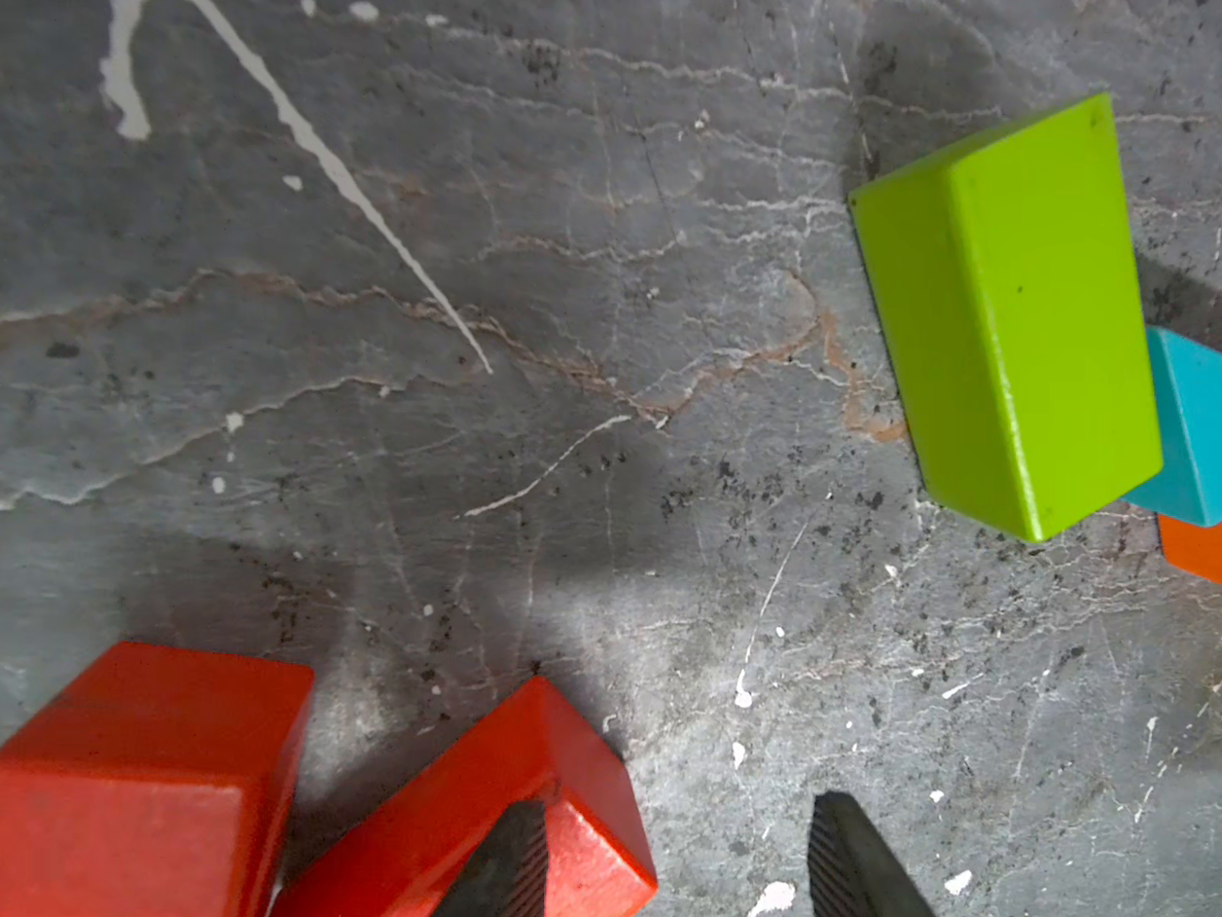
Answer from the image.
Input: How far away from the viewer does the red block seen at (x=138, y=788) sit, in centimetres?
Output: It's 8.0 centimetres away.
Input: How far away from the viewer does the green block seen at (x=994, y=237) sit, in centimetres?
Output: It's 9.6 centimetres away.
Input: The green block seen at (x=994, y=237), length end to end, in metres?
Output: I'd say 0.061 metres.
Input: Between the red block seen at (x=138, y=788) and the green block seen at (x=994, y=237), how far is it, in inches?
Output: I get 5.2 inches.
